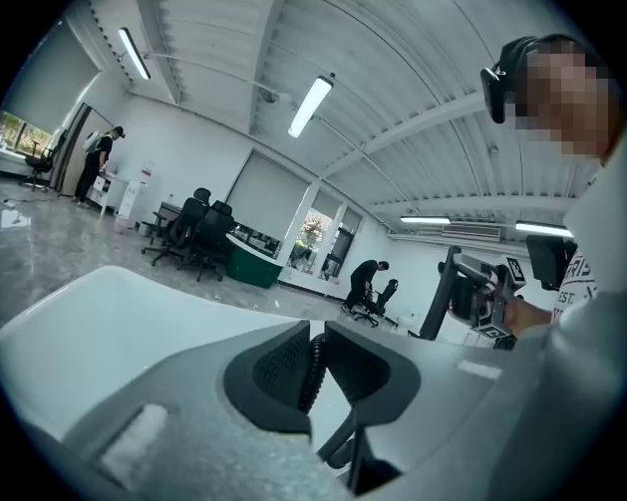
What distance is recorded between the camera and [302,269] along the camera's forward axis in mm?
3826

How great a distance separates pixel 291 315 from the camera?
85.24 inches

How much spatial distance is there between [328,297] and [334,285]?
375 mm

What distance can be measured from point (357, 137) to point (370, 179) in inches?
43.95

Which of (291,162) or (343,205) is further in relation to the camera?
(343,205)

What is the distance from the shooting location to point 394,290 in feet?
9.709

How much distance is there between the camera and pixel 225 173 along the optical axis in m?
2.644

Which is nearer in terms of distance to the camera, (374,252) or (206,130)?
(206,130)

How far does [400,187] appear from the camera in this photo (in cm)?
269.8

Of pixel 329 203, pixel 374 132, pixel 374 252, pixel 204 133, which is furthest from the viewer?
pixel 374 252

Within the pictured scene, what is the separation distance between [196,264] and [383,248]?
4.926 metres

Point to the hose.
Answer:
(313, 371)

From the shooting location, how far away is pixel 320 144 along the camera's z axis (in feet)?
8.111

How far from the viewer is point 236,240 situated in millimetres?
2610

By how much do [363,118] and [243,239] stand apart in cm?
318.9

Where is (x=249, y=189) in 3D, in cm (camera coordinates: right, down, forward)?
(-141.7, -135.2, 304.9)

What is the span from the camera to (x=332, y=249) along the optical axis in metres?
4.157

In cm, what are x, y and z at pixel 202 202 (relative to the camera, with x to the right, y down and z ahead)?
(-148.4, -63.9, 169.4)
